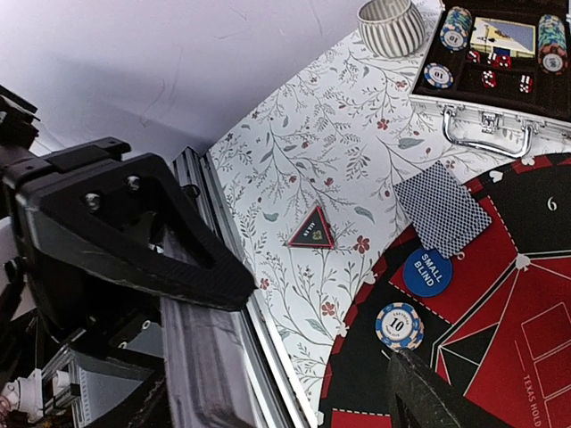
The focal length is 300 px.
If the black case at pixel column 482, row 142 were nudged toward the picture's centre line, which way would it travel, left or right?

Left.

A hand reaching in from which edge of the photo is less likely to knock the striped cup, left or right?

Left.

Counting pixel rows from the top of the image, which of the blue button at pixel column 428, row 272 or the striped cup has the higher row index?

The blue button.

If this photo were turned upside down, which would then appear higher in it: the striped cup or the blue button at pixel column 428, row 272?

The blue button.

